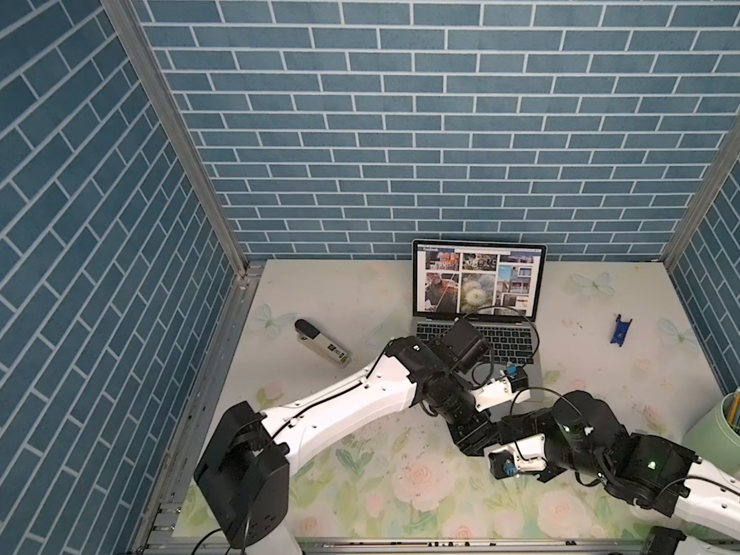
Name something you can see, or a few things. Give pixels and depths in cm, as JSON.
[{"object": "green pencil cup", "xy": [715, 441], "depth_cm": 78.0}, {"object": "blue plastic clip", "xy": [622, 326], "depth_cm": 108.1}, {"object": "silver open laptop", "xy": [496, 286], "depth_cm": 104.9}, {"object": "grey black handheld remote", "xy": [307, 333], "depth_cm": 102.0}]
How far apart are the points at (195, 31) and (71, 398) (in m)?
0.668
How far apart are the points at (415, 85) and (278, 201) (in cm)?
45.2
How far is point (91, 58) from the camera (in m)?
0.735
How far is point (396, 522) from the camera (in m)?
0.818
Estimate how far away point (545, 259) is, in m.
1.009
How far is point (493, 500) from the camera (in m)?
0.839
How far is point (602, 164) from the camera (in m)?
1.033
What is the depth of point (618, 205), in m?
1.126
